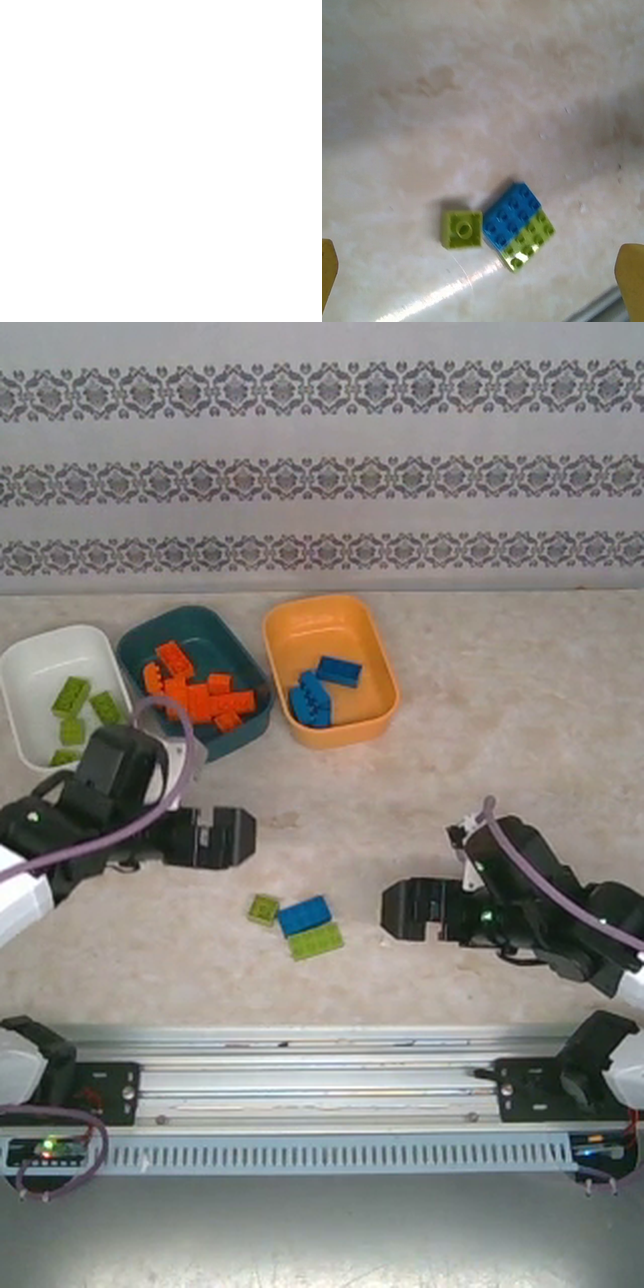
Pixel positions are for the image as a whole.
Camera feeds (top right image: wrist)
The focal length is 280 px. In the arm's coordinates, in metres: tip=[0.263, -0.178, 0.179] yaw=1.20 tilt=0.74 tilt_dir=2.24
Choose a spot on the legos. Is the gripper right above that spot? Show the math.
Legos: at (511, 225)
Going straight down, the gripper lands at: (395, 221)
Gap right in the image ≈ 0.101 m
Gap up in the image ≈ -0.005 m
Image right, in the arm's axes = (cos(yaw), sin(yaw)) = (cos(1.20), sin(1.20)) = (0.362, 0.932)
Image up, in the arm's axes = (-sin(yaw), cos(yaw)) = (-0.932, 0.362)
Move = gap right × image right + gap up × image up = 0.101 × (0.362, 0.932) + (-0.005) × (-0.932, 0.362) = (0.041, 0.092) m
Target = tip + move = (0.263, -0.178) + (0.041, 0.092) = (0.304, -0.086) m
Length of the move = √(0.041² + 0.092²) = 0.101 m
Lined up (within 0.02 m)? 0.101 ≥ 0.02, so no
